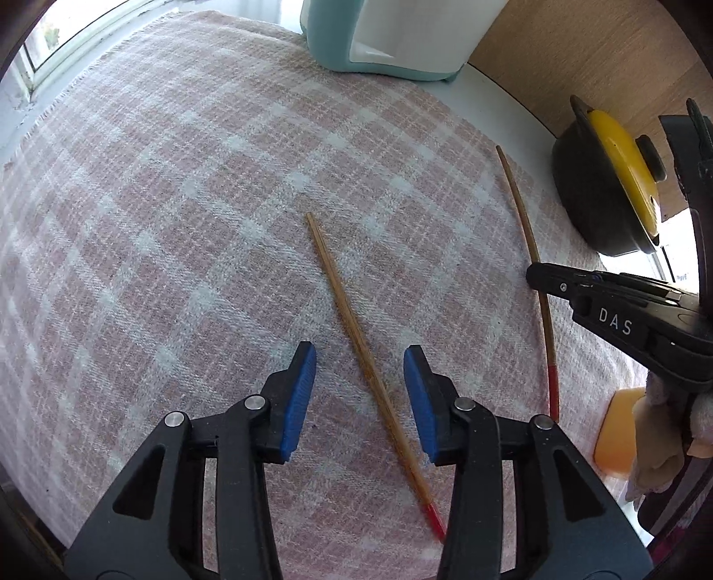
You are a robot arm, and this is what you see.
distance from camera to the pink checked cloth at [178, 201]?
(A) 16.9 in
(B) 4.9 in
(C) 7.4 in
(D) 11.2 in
B
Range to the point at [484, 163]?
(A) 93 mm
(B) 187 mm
B
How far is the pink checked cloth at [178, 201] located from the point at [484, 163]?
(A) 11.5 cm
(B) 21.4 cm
B
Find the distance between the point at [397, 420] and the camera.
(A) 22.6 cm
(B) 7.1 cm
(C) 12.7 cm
C
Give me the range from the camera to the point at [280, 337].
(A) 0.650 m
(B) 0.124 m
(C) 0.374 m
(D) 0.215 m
B
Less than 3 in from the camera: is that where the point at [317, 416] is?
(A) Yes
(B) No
B
